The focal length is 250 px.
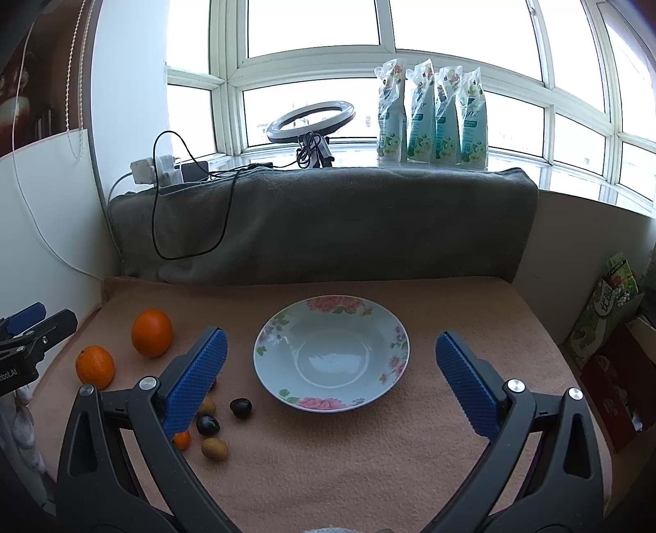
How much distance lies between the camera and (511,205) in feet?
1.038

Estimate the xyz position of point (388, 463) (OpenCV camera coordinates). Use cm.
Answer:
(5.4, 18.5, 16.9)

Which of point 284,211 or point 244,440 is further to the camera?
point 284,211

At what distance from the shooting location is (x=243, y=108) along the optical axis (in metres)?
0.974

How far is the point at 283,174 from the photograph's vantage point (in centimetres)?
34.8

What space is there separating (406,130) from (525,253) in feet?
1.098

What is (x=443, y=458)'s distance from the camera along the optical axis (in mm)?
161

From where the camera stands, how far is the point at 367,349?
11.56 inches

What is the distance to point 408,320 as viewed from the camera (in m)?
0.335

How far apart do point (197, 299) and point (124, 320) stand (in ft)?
0.551

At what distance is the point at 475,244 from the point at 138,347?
0.538m

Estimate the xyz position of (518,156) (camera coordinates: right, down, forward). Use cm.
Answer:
(93.5, -50.7, 91.7)

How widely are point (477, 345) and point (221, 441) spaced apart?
320 millimetres

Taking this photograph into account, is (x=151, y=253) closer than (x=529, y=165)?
Yes

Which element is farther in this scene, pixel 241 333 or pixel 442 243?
pixel 442 243

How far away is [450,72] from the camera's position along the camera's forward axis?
1.235 feet

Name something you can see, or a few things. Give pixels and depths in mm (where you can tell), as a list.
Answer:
- grey blanket [324, 222]: 353 mm
- empty floral plate [331, 361]: 285 mm
- ring light [310, 121]

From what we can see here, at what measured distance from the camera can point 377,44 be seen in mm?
767
